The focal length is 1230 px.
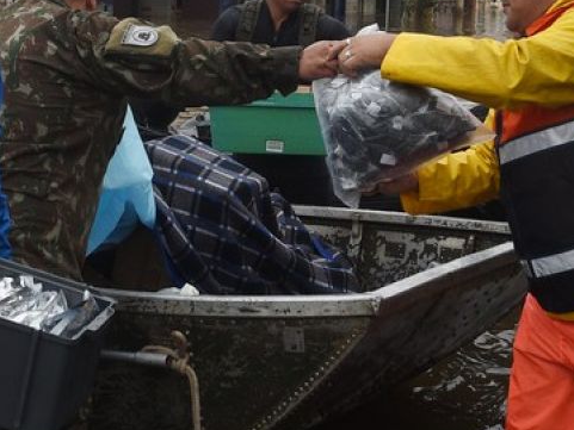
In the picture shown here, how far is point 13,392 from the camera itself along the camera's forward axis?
251 cm

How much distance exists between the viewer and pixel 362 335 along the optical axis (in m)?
3.91

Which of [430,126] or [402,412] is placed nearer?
[430,126]

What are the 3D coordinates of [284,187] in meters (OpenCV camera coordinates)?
(-0.01, -0.15, 6.97)

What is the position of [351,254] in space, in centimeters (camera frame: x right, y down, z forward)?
(31, 19, 596)

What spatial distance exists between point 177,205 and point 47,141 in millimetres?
895

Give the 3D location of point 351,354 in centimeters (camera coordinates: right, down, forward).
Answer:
(21, 45, 398)

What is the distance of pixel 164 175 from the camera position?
4.61m

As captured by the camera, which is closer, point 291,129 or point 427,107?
point 427,107

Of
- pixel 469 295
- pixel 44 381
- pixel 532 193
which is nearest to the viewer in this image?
pixel 44 381

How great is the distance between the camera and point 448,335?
4889mm

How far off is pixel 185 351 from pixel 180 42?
2.98 ft

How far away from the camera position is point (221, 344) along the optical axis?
13.2ft

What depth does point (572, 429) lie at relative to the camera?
357 centimetres

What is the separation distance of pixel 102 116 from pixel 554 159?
137 cm

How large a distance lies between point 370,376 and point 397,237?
152 centimetres

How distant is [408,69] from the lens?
322 cm

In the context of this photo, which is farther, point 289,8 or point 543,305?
point 289,8

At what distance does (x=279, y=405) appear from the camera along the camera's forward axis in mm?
4074

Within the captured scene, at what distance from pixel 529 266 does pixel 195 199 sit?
149 cm

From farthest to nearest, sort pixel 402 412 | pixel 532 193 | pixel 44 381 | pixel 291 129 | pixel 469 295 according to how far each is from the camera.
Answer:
pixel 291 129
pixel 402 412
pixel 469 295
pixel 532 193
pixel 44 381

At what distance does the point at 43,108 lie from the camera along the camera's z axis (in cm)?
373

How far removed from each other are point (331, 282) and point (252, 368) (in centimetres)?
104
